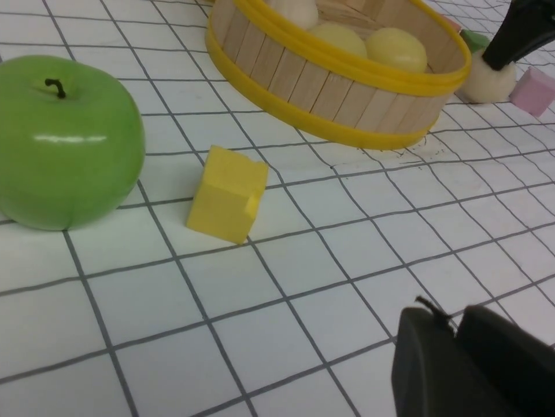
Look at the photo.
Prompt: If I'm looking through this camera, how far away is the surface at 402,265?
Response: 326 mm

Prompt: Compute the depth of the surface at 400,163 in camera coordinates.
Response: 409 mm

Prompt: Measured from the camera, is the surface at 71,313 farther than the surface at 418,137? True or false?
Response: False

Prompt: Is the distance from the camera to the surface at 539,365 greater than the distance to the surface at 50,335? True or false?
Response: False

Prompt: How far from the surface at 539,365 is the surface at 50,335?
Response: 183 mm

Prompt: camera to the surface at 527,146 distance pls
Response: 517 mm

